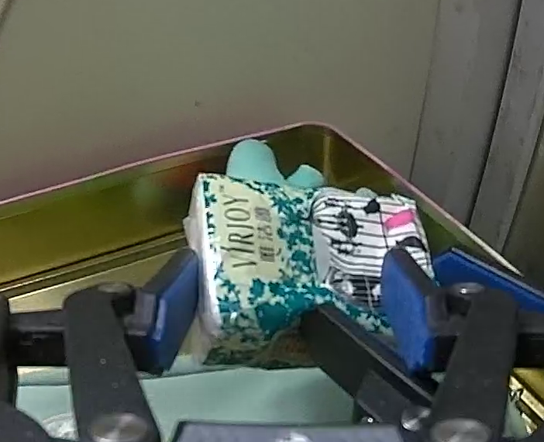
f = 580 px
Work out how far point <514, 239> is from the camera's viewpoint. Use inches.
Around 20.2in.
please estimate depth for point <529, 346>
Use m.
About 0.099m.
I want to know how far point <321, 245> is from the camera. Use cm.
It's about 16.0cm away.
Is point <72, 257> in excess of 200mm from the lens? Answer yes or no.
yes
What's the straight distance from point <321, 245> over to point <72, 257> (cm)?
About 23.1cm apart.
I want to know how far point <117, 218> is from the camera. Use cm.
Its depth is about 34.5cm.
